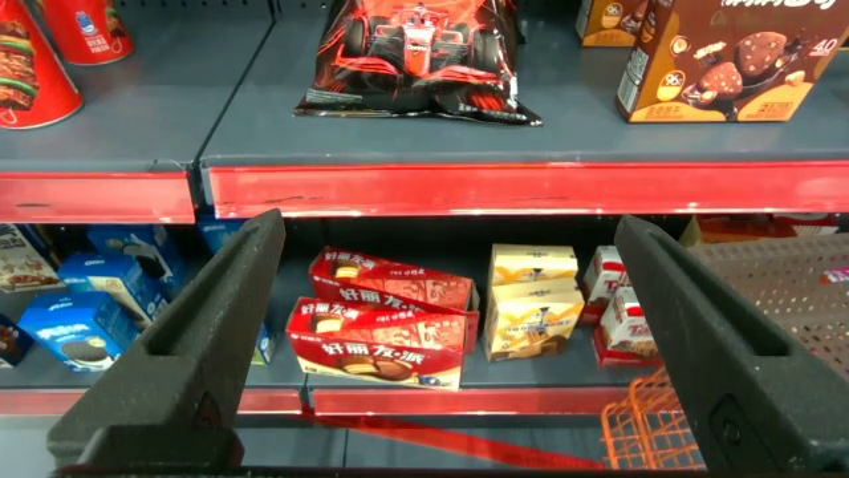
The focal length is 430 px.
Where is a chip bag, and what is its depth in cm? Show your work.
Pixel: (417, 57)
Endpoints: (317, 53), (516, 62)
Apparent size = sqrt((516 - 317)**2 + (62 - 53)**2) = 199 px
Actual size ~ 16.8 cm
Distance from the camera = focal length * actual size / apparent size = 430 * 16.8 / 199 = 36.3 cm
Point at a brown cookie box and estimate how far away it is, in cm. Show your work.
Pixel: (730, 59)
Endpoints: (629, 61), (829, 61)
Apparent size = 829 - 629 = 200 px
Actual size ~ 15.8 cm
Distance from the camera = focal length * actual size / apparent size = 430 * 15.8 / 200 = 34.0 cm
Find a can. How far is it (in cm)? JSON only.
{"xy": [40, 94], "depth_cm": 36.0}
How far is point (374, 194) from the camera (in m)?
0.362
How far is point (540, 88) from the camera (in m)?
0.435
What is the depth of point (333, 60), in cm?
35.9
